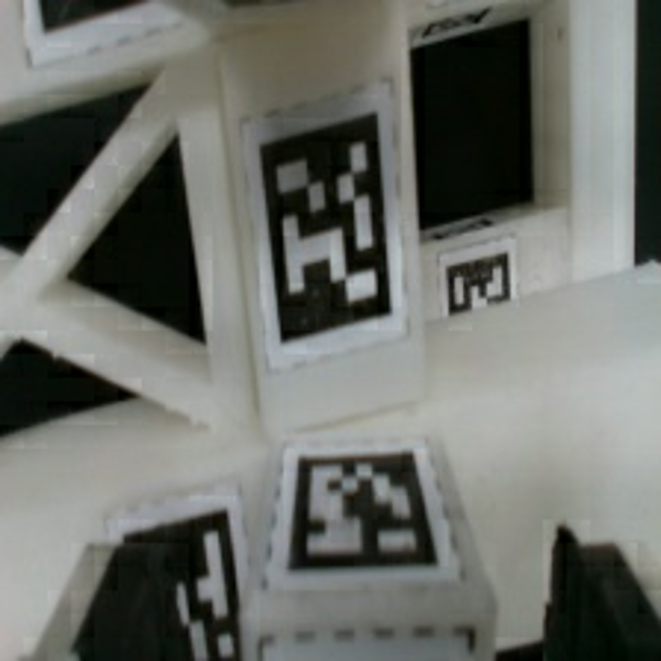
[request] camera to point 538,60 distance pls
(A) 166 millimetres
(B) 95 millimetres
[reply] A
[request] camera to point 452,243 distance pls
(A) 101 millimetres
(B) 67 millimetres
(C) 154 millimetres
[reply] C
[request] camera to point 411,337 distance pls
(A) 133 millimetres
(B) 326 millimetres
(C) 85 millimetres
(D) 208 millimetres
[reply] C
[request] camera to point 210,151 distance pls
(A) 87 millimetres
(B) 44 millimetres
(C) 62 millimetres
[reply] A
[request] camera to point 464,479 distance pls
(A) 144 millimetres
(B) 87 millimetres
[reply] B
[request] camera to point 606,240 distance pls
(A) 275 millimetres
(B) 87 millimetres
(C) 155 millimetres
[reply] C
